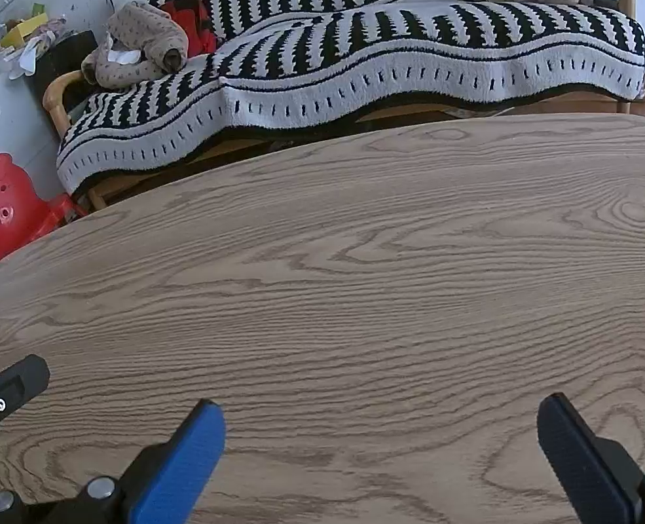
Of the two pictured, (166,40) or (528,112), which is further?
(166,40)

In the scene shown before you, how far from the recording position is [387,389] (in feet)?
0.719

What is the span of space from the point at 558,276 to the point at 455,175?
0.489 ft

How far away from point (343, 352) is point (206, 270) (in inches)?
6.34

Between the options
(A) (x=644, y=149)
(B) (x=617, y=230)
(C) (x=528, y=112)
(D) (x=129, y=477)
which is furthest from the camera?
(C) (x=528, y=112)

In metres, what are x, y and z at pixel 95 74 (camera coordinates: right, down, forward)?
(-0.759, -0.610, 1.057)

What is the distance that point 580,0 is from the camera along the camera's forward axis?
767 millimetres

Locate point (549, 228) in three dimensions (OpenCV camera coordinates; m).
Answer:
(0.173, -0.028, 0.274)

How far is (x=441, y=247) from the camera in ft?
0.948

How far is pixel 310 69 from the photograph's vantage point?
830 millimetres

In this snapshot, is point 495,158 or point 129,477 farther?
point 495,158

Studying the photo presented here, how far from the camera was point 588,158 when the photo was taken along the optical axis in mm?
328

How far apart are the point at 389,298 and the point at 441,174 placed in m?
0.155

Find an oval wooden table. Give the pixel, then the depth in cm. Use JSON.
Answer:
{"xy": [414, 283], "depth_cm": 27.2}

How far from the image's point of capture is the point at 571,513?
13.5 centimetres

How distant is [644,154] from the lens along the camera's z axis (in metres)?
0.314

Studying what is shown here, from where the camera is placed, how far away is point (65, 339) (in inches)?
13.43

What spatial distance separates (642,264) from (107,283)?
485 mm
